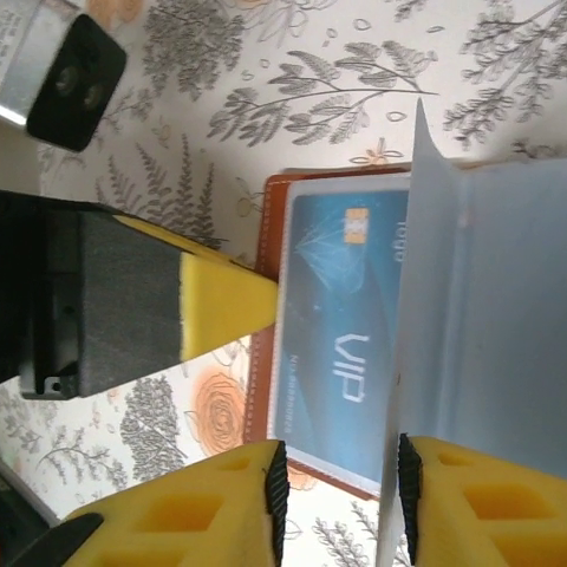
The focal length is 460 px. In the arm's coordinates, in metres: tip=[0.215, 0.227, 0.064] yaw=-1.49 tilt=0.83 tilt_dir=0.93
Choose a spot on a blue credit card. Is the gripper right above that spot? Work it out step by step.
Blue credit card: at (346, 236)
Where the gripper would land: (424, 426)
Error right in the image ≈ -0.028 m
Error up in the image ≈ 0.053 m
Image right, in the arm's axes = (cos(yaw), sin(yaw)) = (cos(-1.49), sin(-1.49)) = (0.081, -0.997)
Image up, in the arm's axes = (-sin(yaw), cos(yaw)) = (0.997, 0.081)
Move = error right × image right + error up × image up = -0.028 × (0.081, -0.997) + 0.053 × (0.997, 0.081) = (0.051, 0.032) m
Goal = tip + move = (0.215, 0.227) + (0.051, 0.032) = (0.266, 0.259) m
Distance to move = √(0.051² + 0.032²) = 0.060 m
Lined up (within 0.02 m)? 0.060 ≥ 0.02, so no
